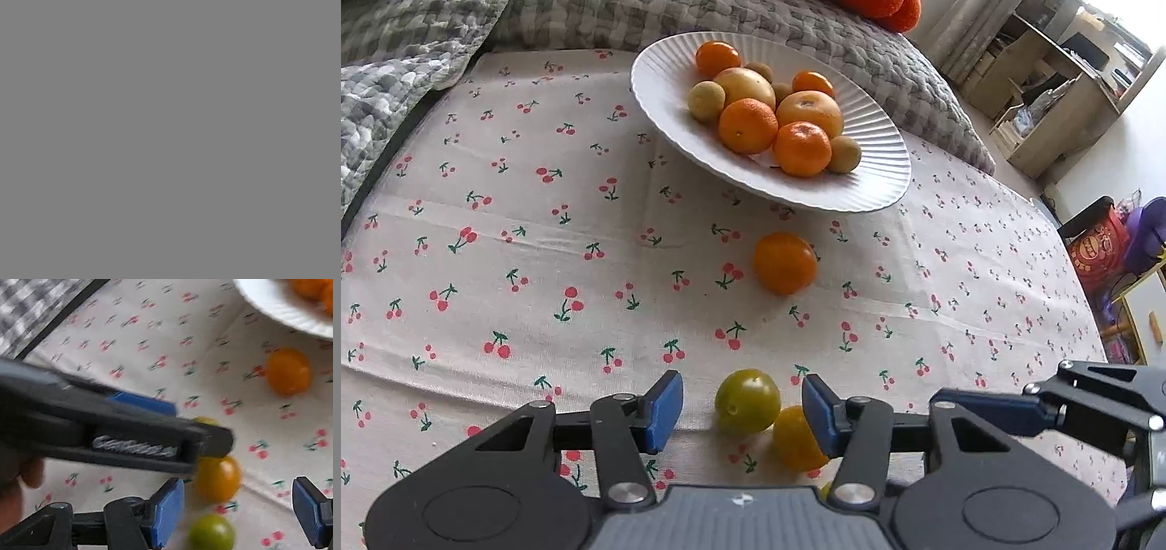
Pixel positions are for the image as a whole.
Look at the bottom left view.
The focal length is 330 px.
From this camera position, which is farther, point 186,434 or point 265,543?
point 265,543

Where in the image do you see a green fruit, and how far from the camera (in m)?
(211, 536), 0.181 m

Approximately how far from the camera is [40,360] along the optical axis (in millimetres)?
349

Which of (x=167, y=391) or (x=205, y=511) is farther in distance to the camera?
(x=167, y=391)

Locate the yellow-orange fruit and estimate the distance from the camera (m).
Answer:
(218, 478), 0.197 m

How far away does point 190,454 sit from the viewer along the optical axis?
0.130m

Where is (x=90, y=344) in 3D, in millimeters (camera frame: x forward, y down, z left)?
(339, -72, 82)

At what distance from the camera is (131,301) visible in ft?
1.179

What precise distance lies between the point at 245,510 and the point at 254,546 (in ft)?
0.081

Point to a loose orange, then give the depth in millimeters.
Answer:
(288, 370), 222 millimeters

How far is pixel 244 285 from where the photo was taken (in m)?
0.255

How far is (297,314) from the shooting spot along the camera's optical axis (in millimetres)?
240

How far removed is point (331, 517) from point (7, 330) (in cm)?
37.9

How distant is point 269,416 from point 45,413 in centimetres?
17.2

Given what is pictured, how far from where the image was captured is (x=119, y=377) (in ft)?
0.983

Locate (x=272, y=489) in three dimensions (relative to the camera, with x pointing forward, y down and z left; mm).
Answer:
(203, 50, -68)

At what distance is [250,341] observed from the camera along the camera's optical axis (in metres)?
0.275

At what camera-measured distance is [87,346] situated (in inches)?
13.39

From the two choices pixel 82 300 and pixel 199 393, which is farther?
pixel 82 300
